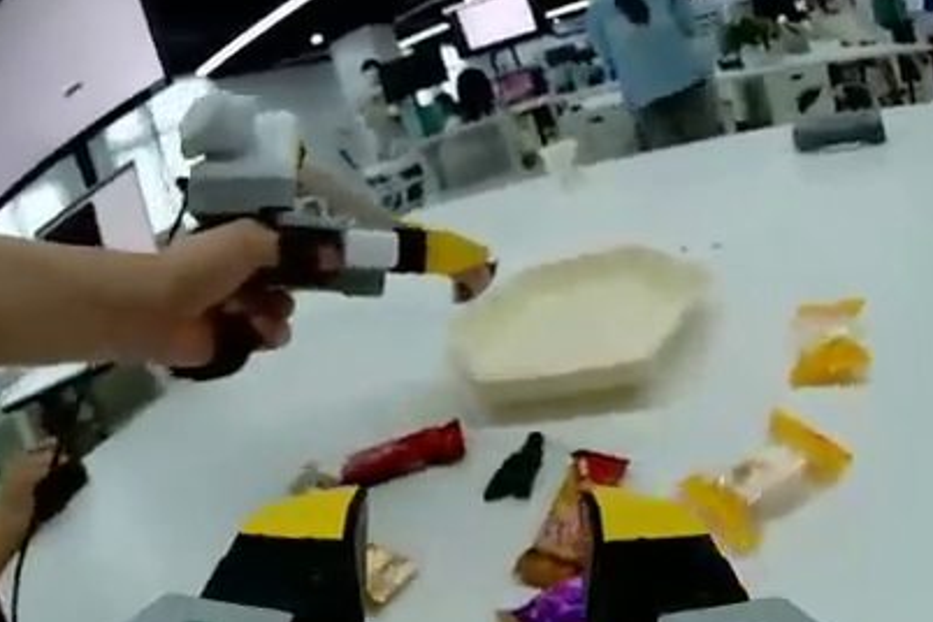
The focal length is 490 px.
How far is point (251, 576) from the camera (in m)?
0.07
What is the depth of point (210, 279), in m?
0.23
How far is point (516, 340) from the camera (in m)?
0.42
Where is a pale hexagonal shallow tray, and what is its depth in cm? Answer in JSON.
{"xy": [576, 326], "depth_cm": 40.3}
